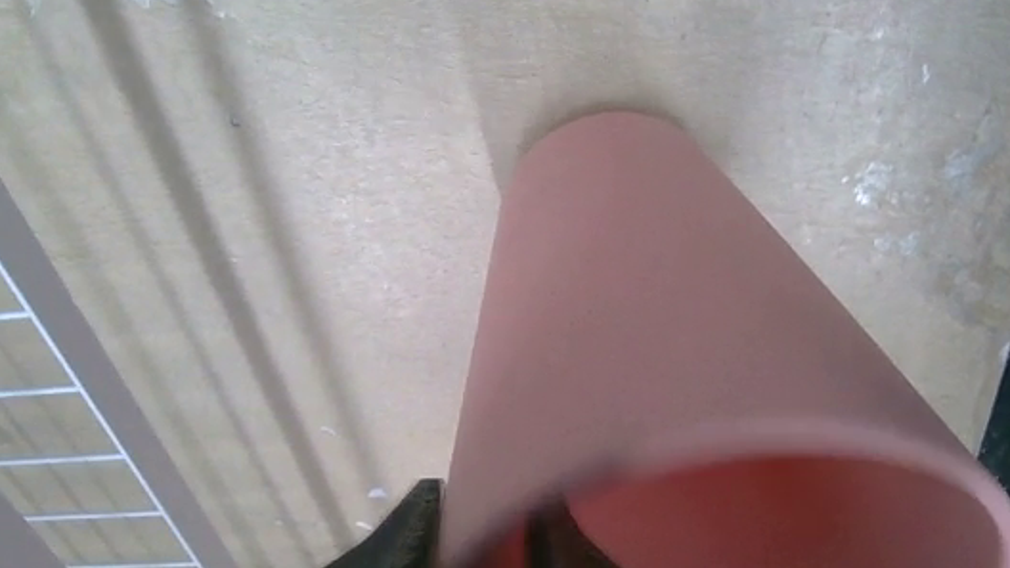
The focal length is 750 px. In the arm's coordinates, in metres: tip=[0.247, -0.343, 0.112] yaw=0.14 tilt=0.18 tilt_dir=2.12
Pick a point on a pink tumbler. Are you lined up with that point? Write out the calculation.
Pink tumbler: pixel (670, 383)
Where the gripper would land: (484, 493)
Error right in the image ≈ 0.029 m
Error up in the image ≈ 0.044 m
Image right, in the arm's axes = (cos(yaw), sin(yaw)) = (cos(0.14), sin(0.14)) = (0.990, 0.140)
Image up, in the arm's axes = (-sin(yaw), cos(yaw)) = (-0.140, 0.990)
Move = error right × image right + error up × image up = 0.029 × (0.990, 0.140) + 0.044 × (-0.140, 0.990) = (0.023, 0.048) m
Goal = tip + move = (0.247, -0.343) + (0.023, 0.048) = (0.270, -0.295) m
Length of the move = √(0.023² + 0.048²) = 0.053 m
Lined up (within 0.02 m)? 0.053 ≥ 0.02, so no
